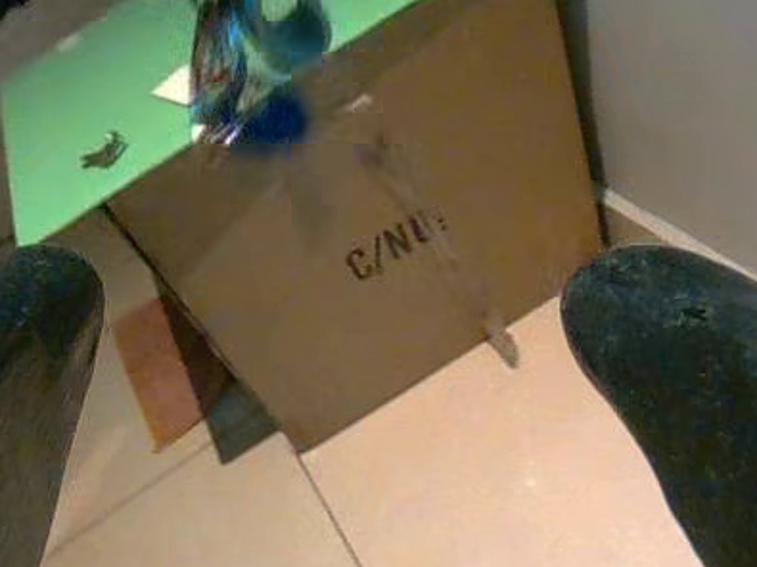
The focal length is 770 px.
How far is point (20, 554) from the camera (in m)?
0.075
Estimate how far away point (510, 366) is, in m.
0.986
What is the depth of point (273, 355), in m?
0.945
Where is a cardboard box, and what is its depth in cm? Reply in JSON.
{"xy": [344, 263], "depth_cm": 89.1}
